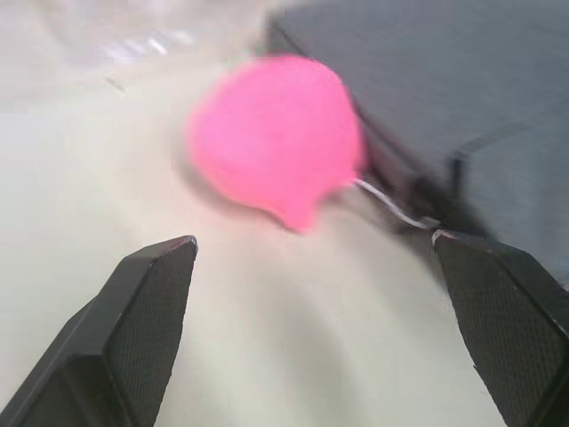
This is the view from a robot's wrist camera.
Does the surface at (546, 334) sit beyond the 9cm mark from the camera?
No
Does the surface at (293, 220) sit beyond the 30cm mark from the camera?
No
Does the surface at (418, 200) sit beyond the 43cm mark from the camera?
No
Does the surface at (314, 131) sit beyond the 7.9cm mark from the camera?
Yes
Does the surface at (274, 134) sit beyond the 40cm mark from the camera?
No
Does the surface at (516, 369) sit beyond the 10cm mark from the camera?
No
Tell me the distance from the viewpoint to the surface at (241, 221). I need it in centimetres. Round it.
20
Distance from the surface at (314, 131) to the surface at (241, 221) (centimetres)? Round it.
6
